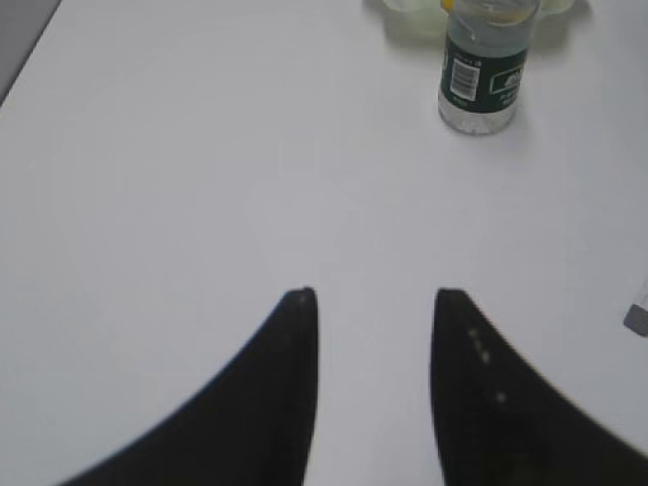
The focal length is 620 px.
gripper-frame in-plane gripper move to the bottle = Right: 8.1 centimetres; up: 3.3 centimetres
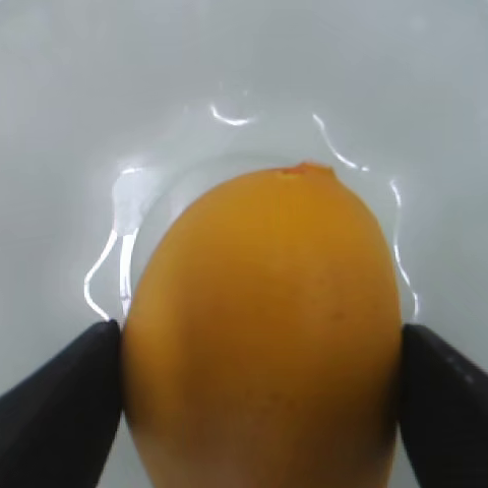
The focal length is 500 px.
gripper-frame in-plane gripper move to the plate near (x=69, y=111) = Left: 5.8 centimetres; up: 5.3 centimetres
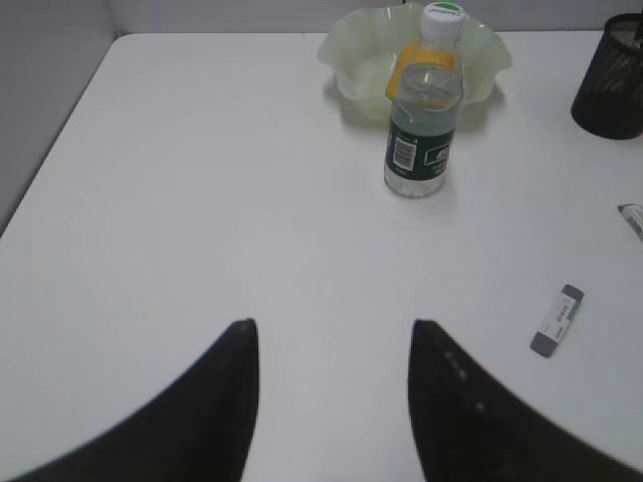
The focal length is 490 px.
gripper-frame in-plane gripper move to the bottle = Right: 7.8 centimetres; up: 3.4 centimetres
